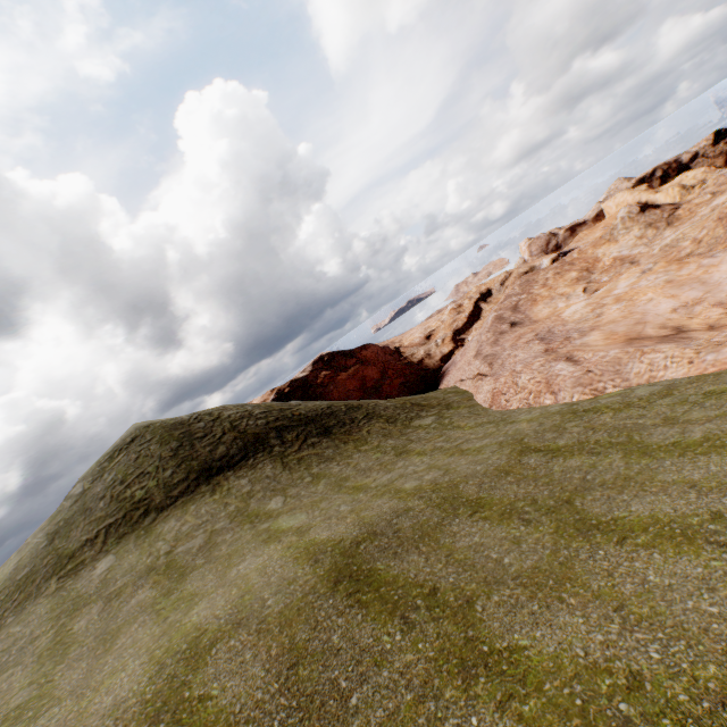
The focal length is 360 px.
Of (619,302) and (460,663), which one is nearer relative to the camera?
(460,663)

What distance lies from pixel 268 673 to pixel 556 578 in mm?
4405

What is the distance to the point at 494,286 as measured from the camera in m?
57.0

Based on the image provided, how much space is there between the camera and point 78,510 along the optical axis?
17938 millimetres

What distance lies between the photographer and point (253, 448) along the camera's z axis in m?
19.3

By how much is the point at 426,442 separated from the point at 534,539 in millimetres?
9616

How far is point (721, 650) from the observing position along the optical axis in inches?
137

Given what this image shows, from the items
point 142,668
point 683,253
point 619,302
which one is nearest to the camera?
point 142,668

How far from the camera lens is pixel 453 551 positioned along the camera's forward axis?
23.0 feet

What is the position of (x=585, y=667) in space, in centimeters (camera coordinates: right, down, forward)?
(238, 325, 389)

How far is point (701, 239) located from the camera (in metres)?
22.3

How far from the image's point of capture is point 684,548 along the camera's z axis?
493cm

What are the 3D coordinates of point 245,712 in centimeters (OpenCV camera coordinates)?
(-153, 456, 474)

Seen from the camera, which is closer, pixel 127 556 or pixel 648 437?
pixel 648 437

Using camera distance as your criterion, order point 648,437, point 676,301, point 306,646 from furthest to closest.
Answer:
point 676,301 > point 648,437 > point 306,646

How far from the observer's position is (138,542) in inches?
582

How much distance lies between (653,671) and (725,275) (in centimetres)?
2002

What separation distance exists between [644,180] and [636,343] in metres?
71.3

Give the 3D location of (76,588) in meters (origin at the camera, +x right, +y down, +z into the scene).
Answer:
(-10.62, 8.35, 13.46)

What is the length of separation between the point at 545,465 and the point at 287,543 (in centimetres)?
713

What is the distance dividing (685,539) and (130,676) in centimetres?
943

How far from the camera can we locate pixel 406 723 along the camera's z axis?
4.04 meters

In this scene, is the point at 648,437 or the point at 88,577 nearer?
the point at 648,437
